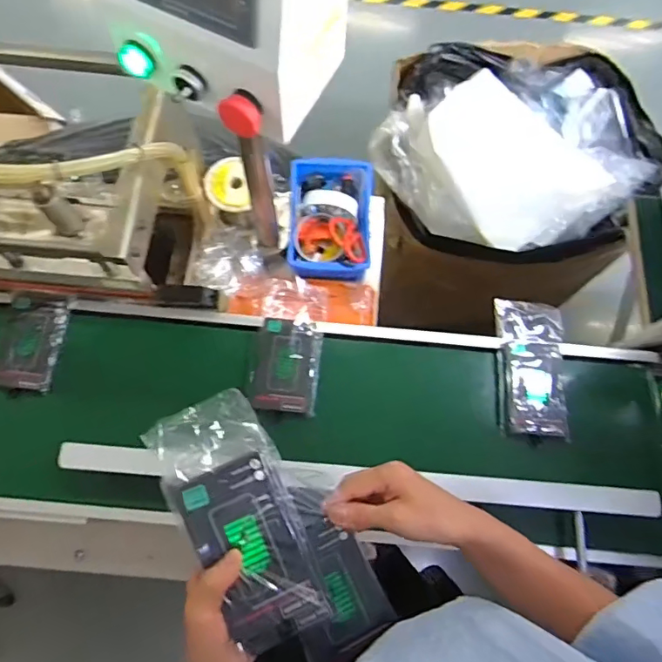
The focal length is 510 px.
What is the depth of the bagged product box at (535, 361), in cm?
75.7
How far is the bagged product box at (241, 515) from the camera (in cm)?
42.6
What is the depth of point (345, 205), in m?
0.834
